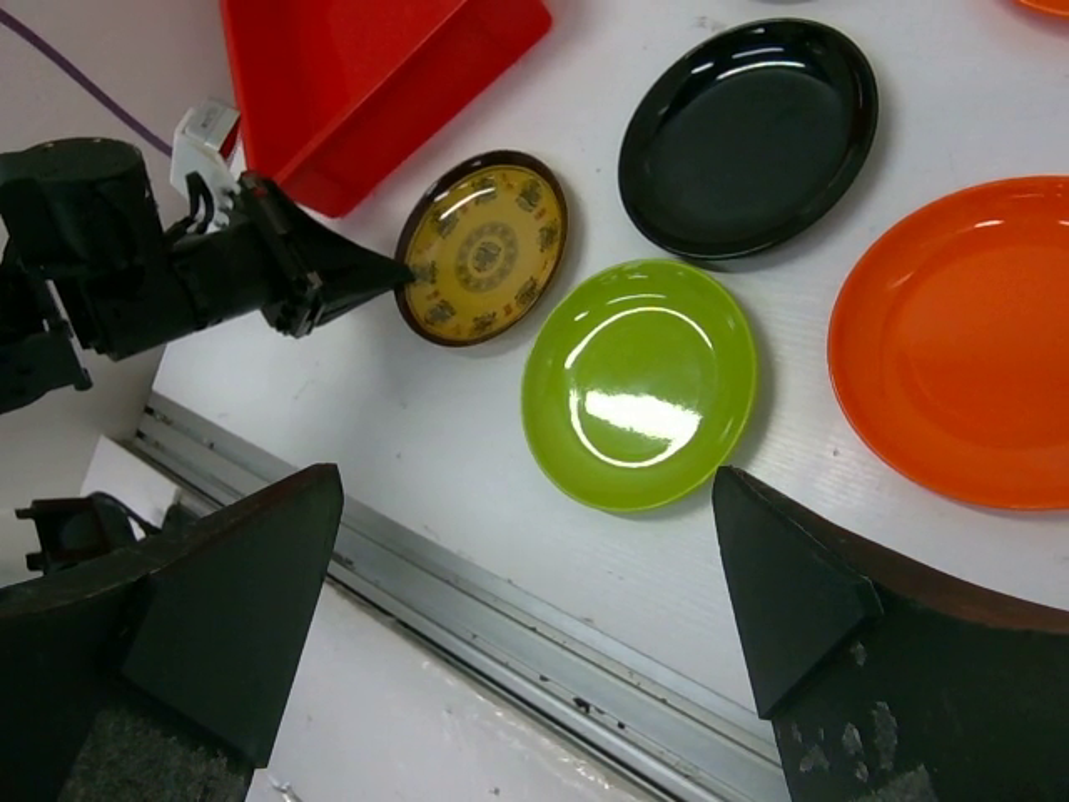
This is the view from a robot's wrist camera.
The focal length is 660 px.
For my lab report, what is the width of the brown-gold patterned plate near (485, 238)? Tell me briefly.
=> Looks like 15.3 centimetres.
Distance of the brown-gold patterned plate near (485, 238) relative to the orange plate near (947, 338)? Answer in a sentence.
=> I get 31.0 centimetres.
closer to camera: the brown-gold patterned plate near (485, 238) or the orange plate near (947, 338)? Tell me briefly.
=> Looks like the orange plate.
